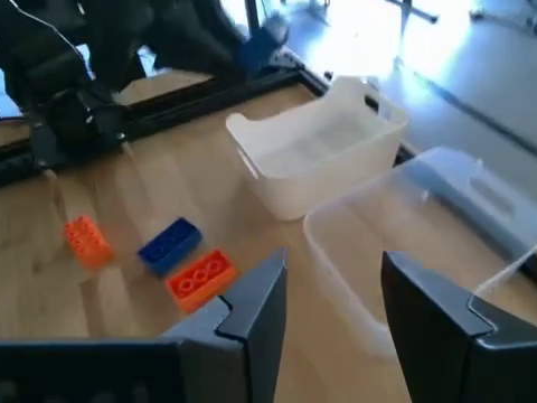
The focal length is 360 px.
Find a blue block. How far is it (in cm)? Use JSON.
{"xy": [177, 241], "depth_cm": 39.9}
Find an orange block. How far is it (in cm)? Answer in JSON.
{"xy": [201, 280], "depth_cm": 36.6}
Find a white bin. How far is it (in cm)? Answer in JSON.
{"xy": [437, 212], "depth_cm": 43.8}
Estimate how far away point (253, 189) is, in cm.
47.9
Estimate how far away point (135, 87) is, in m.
0.656
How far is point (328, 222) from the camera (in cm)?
43.8
